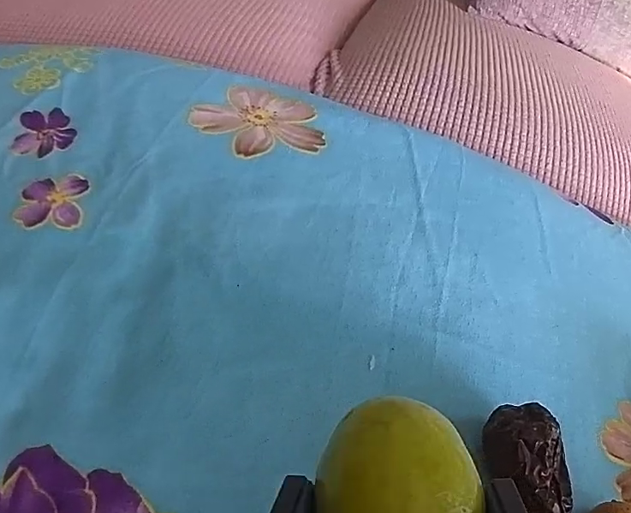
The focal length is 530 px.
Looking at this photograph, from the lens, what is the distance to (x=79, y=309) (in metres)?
0.21

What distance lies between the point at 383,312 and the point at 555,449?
10.3 cm

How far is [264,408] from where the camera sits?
0.669ft

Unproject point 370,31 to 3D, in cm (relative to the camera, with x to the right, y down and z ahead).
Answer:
(5.4, -26.3, 56.8)

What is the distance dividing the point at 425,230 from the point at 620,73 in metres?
0.57

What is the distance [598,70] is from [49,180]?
0.66 m

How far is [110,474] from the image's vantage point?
0.17m

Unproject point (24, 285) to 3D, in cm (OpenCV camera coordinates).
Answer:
(-13.4, 0.7, 21.5)

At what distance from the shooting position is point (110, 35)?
418mm

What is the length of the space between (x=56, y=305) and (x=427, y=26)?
1.704ft

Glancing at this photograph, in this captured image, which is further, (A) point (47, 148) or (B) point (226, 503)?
(A) point (47, 148)

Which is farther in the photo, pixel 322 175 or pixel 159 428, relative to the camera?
pixel 322 175

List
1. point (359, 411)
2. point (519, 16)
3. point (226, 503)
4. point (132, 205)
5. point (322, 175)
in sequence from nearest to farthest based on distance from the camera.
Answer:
point (359, 411) < point (226, 503) < point (132, 205) < point (322, 175) < point (519, 16)

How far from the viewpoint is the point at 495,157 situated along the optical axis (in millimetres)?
415

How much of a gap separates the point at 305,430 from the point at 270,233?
0.352 feet

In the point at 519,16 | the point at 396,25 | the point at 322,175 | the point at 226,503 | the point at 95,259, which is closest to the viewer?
the point at 226,503

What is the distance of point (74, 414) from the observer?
7.19 inches

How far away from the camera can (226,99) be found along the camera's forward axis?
34.3 cm

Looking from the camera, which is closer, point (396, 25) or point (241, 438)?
point (241, 438)

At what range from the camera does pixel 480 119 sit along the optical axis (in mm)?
437

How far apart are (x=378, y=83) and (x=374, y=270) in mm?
250

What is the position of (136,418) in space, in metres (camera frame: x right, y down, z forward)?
(-0.071, 0.059, 0.189)

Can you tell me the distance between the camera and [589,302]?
294mm
